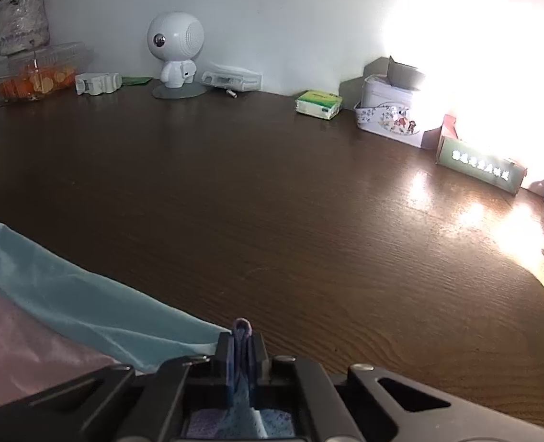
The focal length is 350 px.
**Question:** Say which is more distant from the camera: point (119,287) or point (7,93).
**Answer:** That would be point (7,93).

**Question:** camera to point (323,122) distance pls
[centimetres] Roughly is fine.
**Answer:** 44 cm or so.

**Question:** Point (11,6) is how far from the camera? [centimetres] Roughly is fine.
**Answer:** Approximately 54 cm.

